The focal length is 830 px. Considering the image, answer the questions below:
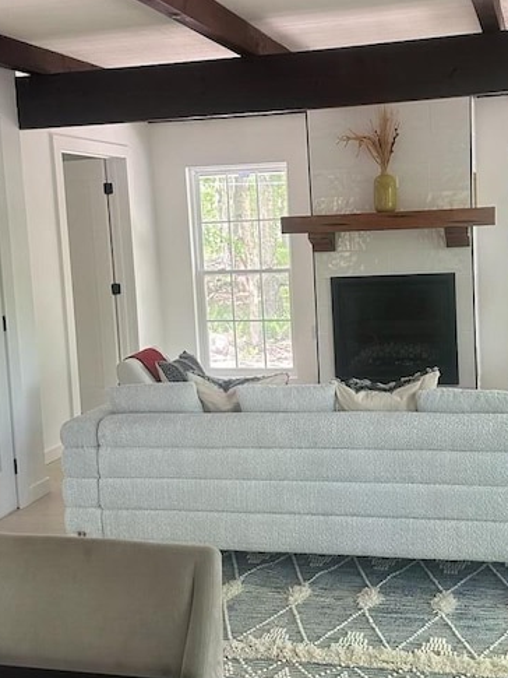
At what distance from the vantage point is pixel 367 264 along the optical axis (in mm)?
6507

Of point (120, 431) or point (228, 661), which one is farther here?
point (120, 431)

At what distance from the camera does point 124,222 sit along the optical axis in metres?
7.04

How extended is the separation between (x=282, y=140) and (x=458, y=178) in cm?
171

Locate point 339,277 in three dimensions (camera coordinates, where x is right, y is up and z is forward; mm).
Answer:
(692, 495, 6593)

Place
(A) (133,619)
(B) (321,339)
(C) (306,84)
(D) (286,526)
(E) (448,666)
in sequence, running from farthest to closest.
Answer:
(B) (321,339) > (C) (306,84) > (D) (286,526) > (E) (448,666) > (A) (133,619)

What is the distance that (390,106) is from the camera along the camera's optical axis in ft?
20.4

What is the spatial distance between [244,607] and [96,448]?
3.24ft

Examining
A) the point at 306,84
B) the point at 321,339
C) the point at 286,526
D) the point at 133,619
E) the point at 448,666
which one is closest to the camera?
the point at 133,619

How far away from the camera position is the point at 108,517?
390 centimetres

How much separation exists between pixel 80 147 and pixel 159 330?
2.00m

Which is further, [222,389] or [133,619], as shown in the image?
[222,389]

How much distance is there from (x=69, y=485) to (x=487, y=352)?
4093 millimetres

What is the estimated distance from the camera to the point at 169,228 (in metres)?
7.56

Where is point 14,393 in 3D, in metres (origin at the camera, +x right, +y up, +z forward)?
(-1.38, -0.31, 4.98)

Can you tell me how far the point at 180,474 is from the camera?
3741 mm

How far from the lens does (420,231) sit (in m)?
6.33

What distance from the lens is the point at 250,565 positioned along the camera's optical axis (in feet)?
12.9

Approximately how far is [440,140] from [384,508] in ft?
11.8

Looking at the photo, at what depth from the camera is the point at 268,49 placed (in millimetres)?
4520

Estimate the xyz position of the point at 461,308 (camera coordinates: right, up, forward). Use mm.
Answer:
(1609, 239, 6298)

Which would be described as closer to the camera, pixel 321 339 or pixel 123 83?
pixel 123 83

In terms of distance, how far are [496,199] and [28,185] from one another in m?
3.61
